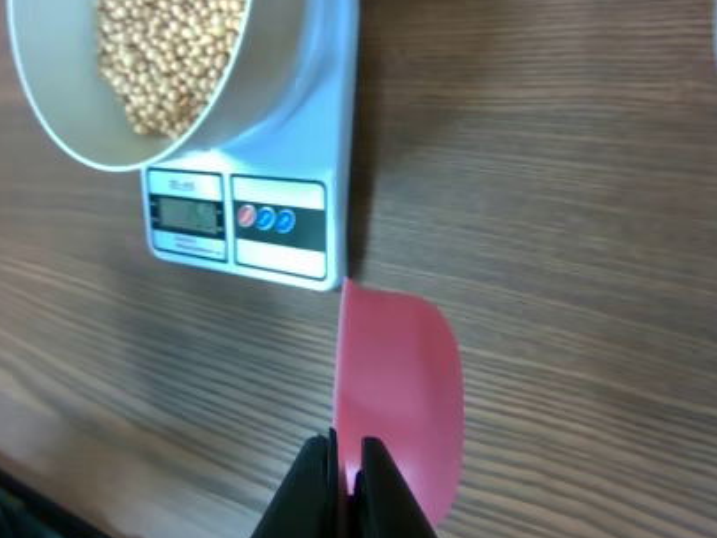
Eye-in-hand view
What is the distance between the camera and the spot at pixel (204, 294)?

~15.2 inches

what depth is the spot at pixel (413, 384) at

~5.7 inches

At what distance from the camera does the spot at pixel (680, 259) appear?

~9.5 inches

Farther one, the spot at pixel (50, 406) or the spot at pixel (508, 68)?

The spot at pixel (50, 406)

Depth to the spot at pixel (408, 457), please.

~5.4 inches

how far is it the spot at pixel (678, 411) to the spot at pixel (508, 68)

~6.7 inches

